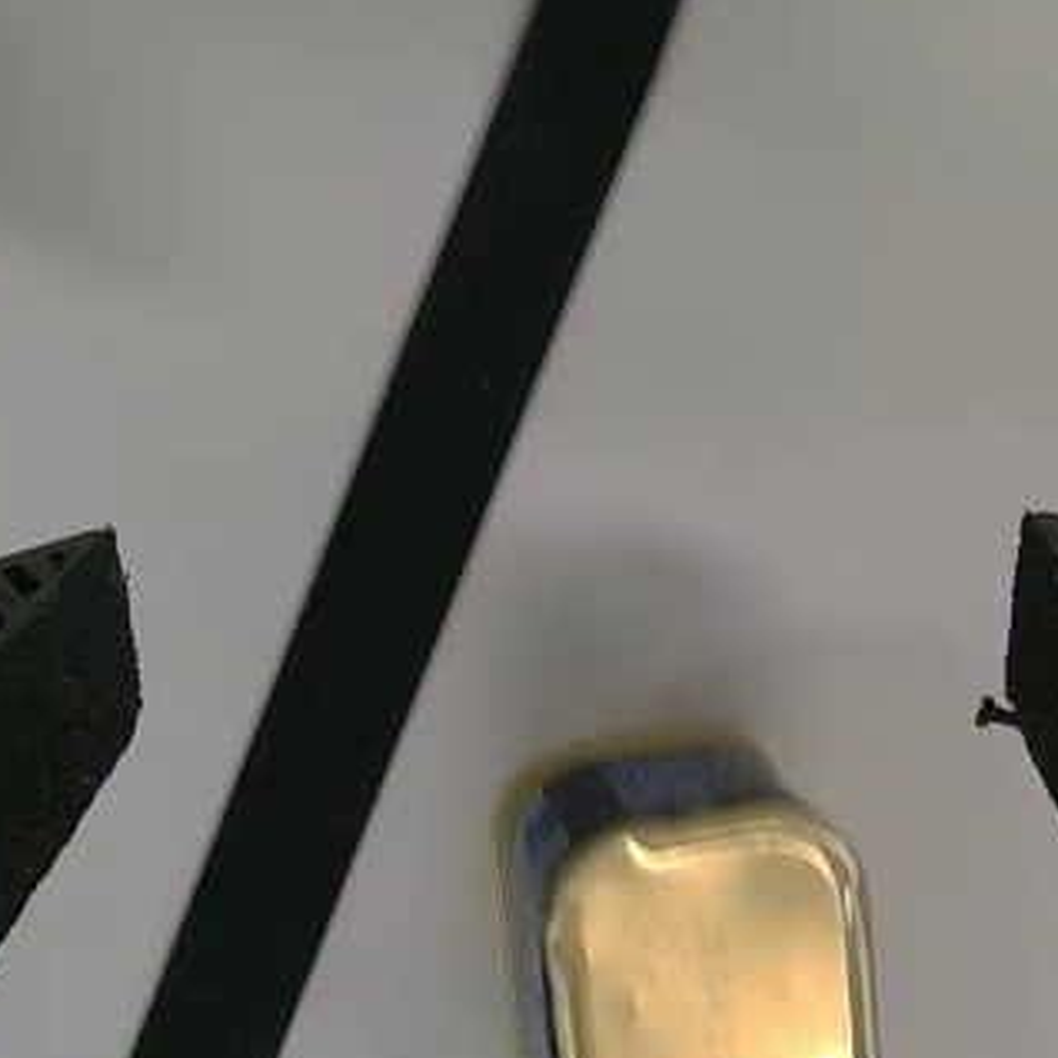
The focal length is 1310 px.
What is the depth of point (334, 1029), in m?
0.236
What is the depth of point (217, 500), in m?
0.226
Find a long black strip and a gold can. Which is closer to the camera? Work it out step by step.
Long black strip: at (600, 24), depth ≈ 23.1 cm
Gold can: at (683, 906), depth ≈ 19.4 cm
Compare the depths: 19.4 < 23.1
Answer: gold can
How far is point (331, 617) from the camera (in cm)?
22.9
